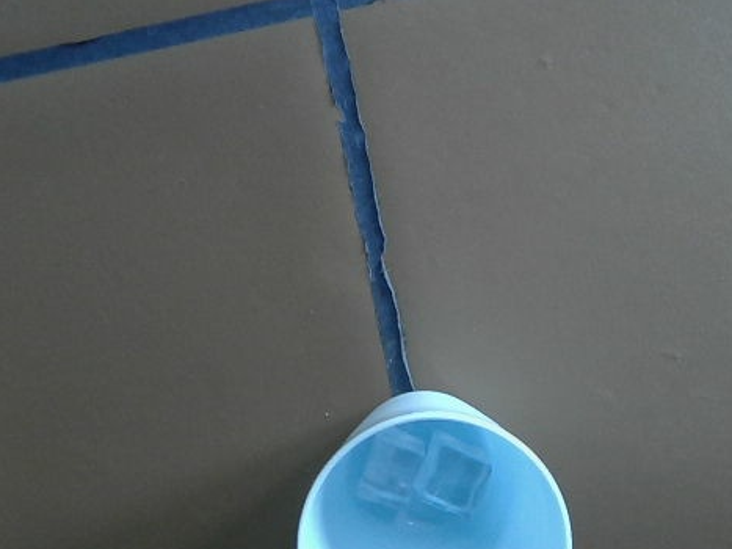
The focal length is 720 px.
the surface at (94, 65) → the surface at (181, 534) length - 18.7 cm
distance camera to the surface at (555, 364) - 28.2 cm
viewer distance to the surface at (181, 534) - 29.3 cm
the surface at (105, 195) distance from viewpoint - 28.8 cm
depth of the surface at (308, 179) - 28.4 cm
